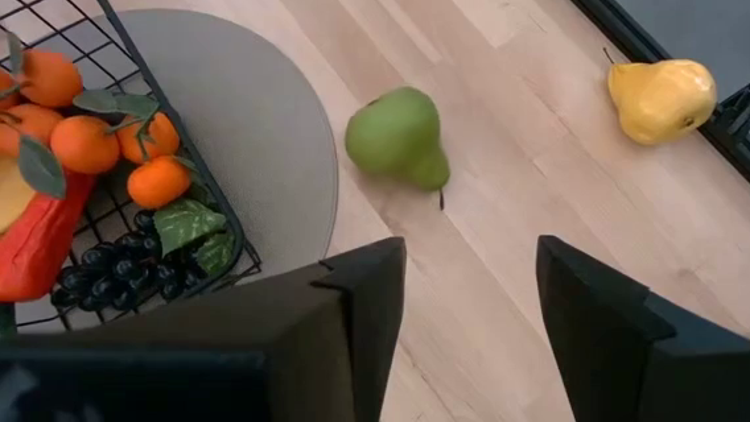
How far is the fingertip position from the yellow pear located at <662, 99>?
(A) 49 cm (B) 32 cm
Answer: B
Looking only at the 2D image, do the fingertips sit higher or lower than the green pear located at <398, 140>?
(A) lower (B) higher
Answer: A
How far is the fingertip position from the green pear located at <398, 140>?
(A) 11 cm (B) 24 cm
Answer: B
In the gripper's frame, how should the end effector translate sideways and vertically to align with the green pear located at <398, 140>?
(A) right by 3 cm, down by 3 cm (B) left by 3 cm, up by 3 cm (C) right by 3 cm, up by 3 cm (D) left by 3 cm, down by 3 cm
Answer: D
